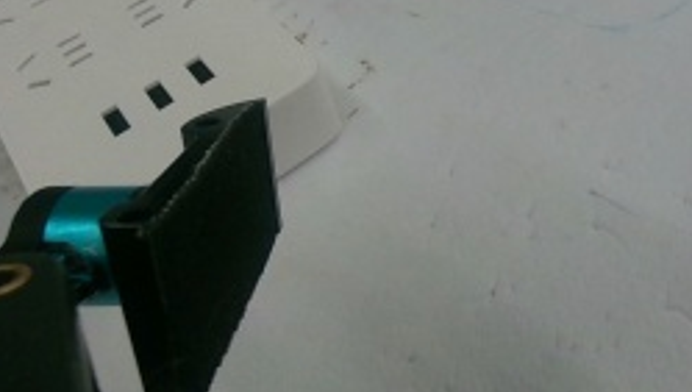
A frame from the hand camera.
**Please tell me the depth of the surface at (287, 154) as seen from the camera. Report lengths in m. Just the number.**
0.192

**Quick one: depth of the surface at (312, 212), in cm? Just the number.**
18.9

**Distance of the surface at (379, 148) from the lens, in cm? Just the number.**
19.6

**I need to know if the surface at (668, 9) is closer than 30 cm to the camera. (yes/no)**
Yes

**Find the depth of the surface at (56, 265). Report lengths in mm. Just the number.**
76

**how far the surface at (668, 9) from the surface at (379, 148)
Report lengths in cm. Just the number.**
11.7

